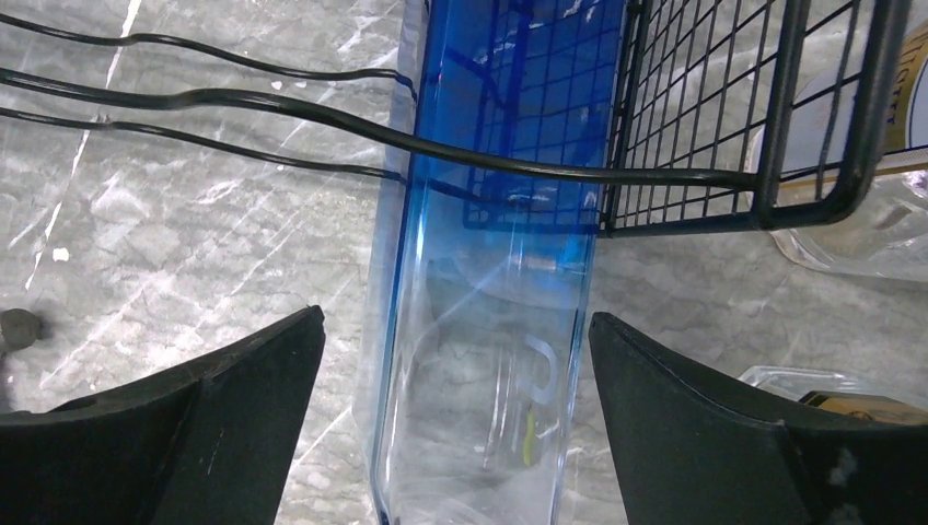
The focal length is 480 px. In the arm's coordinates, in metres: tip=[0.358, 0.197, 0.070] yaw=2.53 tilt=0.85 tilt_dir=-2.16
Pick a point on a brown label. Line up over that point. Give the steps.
Brown label: pixel (881, 409)
Where the gripper would land: (463, 300)
Gap right in the image: about 0.141 m
Gap up in the image: about -0.030 m
Image right, in the arm's axes = (cos(yaw), sin(yaw)) = (cos(2.53), sin(2.53)) = (-0.819, 0.574)
Image up, in the arm's axes = (-sin(yaw), cos(yaw)) = (-0.574, -0.819)
Move = gap right * image right + gap up * image up = 0.141 * (-0.819, 0.574) + (-0.030) * (-0.574, -0.819) = (-0.098, 0.106) m
Target = tip + move = (0.358, 0.197) + (-0.098, 0.106) = (0.260, 0.303) m
Distance to move = sqrt((-0.098)^2 + 0.106^2) = 0.144 m
Lined up before the move (within 0.02 m)? 0.144 >= 0.02, so no
